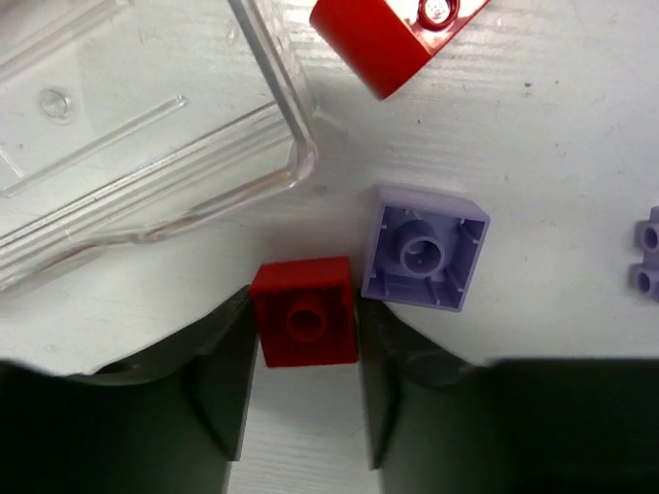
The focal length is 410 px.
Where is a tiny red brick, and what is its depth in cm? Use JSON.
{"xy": [303, 297], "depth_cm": 13.0}
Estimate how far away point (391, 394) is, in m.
0.086
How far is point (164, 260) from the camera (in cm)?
15.1
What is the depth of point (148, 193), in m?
0.142
